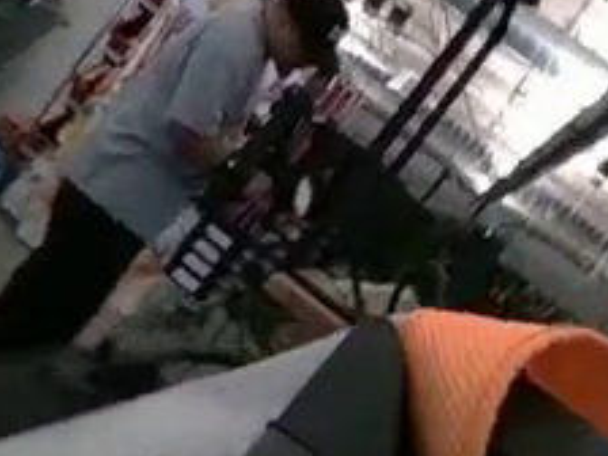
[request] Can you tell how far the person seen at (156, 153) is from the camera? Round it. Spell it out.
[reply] two hundred fifty-nine centimetres
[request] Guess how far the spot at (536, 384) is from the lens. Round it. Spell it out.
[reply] eight centimetres
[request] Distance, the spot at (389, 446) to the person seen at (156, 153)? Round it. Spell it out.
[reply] two hundred fifty-seven centimetres
